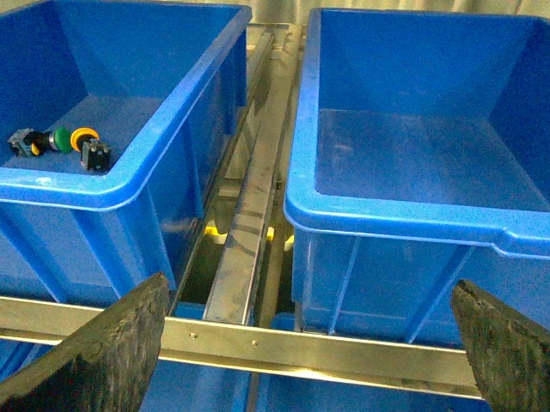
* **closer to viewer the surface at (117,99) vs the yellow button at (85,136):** the yellow button at (85,136)
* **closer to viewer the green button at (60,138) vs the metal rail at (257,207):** the metal rail
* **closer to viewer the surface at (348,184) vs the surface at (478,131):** the surface at (348,184)
